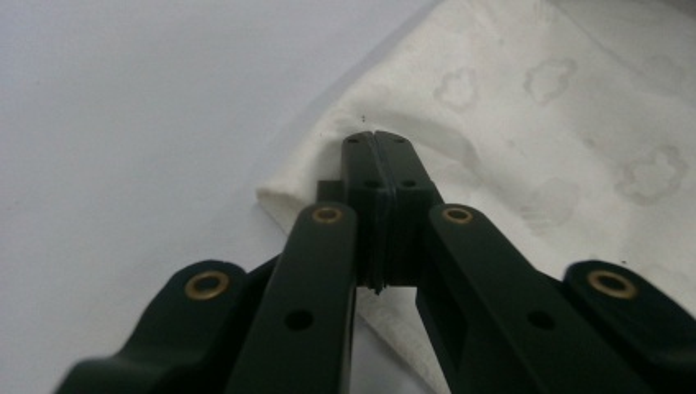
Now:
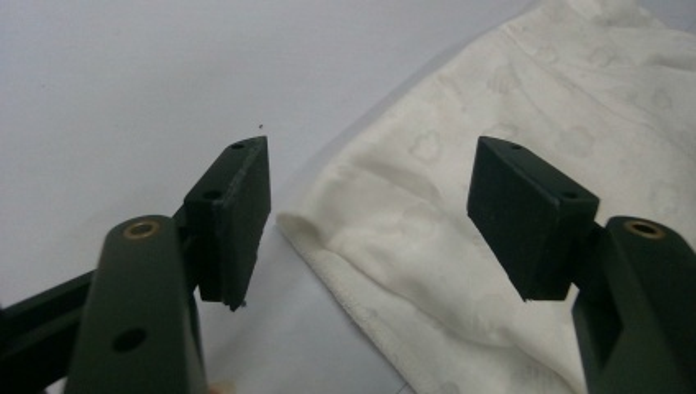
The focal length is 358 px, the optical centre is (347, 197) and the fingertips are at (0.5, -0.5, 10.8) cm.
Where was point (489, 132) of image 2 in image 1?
[538, 69]
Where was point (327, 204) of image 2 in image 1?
[322, 173]
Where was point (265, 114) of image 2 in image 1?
[243, 60]
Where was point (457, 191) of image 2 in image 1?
[499, 148]
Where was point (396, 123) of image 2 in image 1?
[415, 58]
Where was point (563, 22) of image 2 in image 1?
out of view
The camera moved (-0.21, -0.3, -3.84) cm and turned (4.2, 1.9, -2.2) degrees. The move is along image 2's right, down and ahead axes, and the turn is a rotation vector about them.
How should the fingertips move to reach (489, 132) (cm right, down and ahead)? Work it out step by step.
Same point in image 1: (538, 69)
Lens distortion: small
Without the rotation = (538, 69) rotated by (-4.2, -1.9, 2.2) degrees = (523, 107)
Disparity in x = 523 - 489 = 34 px
Pixels from centre = 523 - 347 = 176 px
Depth = (focal length · move right - pixels from centre · move ahead) / disparity = (358 · (-0.21) - 176 · (-3.84)) / 34 = (-75.18 - (-675.84)) / 34 = 600.66 / 34 = 17.7 cm
Right of the camera = (x - centre x) · depth / focal length = (489 - 347) · 17.7 / 358 = 7.0 cm
Down from the camera = (y - centre y) · depth / focal length = (132 - 197) · 17.7 / 358 = -3.2 cm
Offset = (right, down, depth) - fingertips = (7.0, -3.2, 17.7) - (0.5, -0.5, 10.8) = (6.5, -2.7, 6.9) cm
Would the fingertips close on that exact spot? no
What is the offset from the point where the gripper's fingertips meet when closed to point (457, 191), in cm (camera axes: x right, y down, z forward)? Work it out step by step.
Same point in image 1: (499, 148)
Lens distortion: small
Without the rotation = (499, 148) rotated by (-4.2, -1.9, 2.2) degrees = (485, 180)
Disparity in x = 485 - 457 = 28 px
Pixels from centre = 485 - 347 = 138 px
Depth = (focal length · move right - pixels from centre · move ahead) / disparity = (358 · (-0.21) - 138 · (-3.84)) / 28 = (-75.18 - (-529.92)) / 28 = 454.74 / 28 = 16.2 cm
Right of the camera = (x - centre x) · depth / focal length = (457 - 347) · 16.2 / 358 = 5.0 cm
Down from the camera = (y - centre y) · depth / focal length = (191 - 197) · 16.2 / 358 = -0.3 cm
Offset = (right, down, depth) - fingertips = (5.0, -0.3, 16.2) - (0.5, -0.5, 10.8) = (4.5, 0.2, 5.4) cm
Would the fingertips close on that exact spot? no
